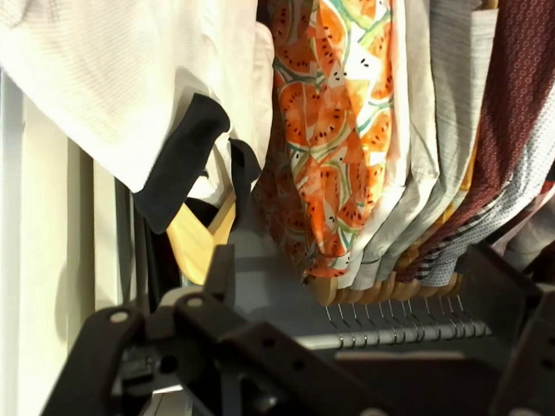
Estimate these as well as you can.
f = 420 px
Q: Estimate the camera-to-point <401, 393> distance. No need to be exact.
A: ~85mm.
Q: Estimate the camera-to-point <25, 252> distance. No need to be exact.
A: ~252mm.
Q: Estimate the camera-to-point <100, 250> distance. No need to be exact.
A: ~358mm.
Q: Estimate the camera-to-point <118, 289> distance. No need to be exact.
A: ~360mm.
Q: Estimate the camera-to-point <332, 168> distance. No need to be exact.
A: ~606mm.
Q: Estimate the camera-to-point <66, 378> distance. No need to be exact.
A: ~87mm.
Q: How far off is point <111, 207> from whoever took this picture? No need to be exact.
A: ~363mm.
